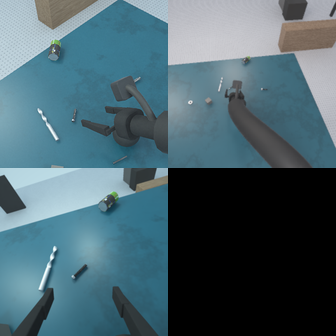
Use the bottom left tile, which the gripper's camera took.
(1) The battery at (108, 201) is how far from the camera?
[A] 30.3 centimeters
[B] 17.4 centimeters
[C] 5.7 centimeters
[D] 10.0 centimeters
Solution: A
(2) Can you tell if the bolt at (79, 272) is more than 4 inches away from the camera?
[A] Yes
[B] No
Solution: A
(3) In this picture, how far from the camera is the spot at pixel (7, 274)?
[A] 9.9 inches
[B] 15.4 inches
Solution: A
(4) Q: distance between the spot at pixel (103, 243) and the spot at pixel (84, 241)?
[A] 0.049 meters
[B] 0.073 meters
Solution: A
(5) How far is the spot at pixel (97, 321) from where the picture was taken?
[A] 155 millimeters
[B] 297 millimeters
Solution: A
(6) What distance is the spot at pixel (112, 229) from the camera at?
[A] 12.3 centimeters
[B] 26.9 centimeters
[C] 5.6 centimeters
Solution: B
